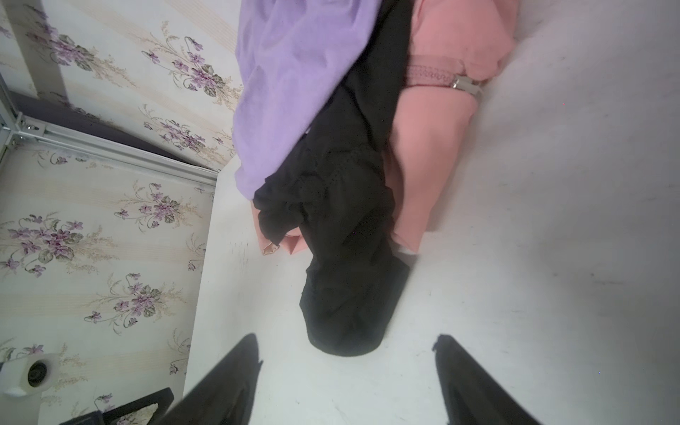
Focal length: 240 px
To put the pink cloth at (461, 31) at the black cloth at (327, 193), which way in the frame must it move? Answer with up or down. down
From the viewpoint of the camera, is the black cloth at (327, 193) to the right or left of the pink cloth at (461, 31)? left
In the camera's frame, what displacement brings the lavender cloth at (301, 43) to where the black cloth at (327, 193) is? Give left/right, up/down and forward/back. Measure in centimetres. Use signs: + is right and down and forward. (1.8, 9.7, -0.7)
